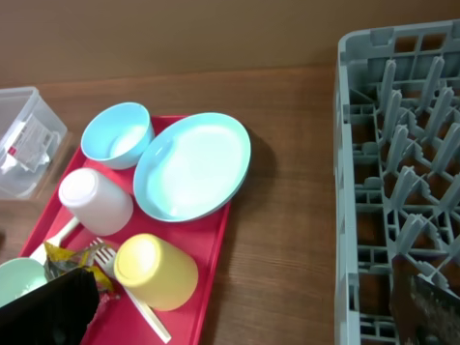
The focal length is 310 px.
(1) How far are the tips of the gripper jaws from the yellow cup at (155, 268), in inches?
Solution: 9.5 inches.
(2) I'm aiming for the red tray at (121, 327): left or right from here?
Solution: Left.
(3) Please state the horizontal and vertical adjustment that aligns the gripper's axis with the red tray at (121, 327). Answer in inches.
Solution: Left by 5.7 inches, down by 9.9 inches.
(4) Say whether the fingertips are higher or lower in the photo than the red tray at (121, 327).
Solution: Higher.
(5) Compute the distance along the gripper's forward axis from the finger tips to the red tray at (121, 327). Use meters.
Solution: 0.186 meters.
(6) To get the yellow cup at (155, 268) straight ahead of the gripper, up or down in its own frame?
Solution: Down.
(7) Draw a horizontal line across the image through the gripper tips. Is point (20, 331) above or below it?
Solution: Below.
